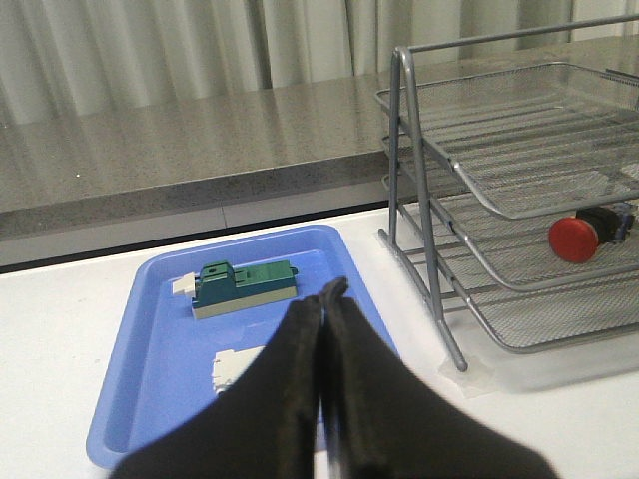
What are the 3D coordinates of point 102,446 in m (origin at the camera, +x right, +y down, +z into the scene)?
(-0.167, 0.176, 0.379)

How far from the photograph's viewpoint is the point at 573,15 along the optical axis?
124.2cm

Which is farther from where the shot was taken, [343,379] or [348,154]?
[348,154]

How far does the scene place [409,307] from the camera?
53.2cm

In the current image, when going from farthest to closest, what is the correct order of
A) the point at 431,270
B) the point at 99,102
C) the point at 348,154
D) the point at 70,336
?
1. the point at 99,102
2. the point at 348,154
3. the point at 70,336
4. the point at 431,270

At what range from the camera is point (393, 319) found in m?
0.517

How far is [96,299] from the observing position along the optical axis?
62.4cm

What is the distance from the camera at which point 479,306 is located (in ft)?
1.665

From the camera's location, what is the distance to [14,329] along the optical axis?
1.933 ft

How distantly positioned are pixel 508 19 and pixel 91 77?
102.9cm

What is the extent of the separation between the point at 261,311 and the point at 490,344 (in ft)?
0.801

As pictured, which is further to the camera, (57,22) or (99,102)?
(99,102)

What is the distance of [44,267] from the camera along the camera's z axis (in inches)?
28.25

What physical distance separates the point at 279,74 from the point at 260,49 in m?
0.074

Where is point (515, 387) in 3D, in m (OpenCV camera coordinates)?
(0.165, 0.144, 0.416)

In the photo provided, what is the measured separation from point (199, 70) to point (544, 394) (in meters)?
1.027

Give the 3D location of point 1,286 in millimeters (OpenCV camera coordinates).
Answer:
(-440, 96, 682)

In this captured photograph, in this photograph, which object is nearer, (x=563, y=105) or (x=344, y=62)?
(x=563, y=105)

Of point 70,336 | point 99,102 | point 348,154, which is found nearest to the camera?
point 70,336

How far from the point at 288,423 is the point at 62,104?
1325 millimetres

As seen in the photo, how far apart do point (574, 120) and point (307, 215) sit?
38.4cm

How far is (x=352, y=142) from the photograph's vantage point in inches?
30.39

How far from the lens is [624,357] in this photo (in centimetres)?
42.5
